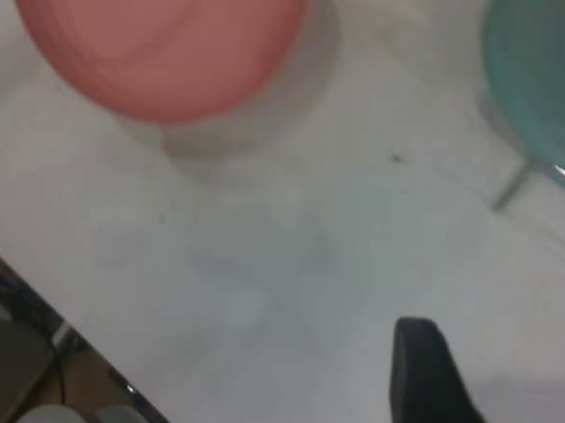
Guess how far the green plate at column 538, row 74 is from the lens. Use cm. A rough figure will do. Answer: 35 cm
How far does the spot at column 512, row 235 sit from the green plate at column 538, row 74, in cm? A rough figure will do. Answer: 10 cm
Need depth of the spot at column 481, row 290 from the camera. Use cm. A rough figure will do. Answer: 39 cm
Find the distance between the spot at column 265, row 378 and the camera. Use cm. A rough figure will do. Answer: 40 cm
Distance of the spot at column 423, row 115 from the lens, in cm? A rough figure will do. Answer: 43 cm
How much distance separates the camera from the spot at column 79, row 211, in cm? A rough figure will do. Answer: 47 cm
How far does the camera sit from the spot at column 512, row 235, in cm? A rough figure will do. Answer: 39 cm
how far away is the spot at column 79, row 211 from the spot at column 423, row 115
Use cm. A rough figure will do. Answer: 27 cm
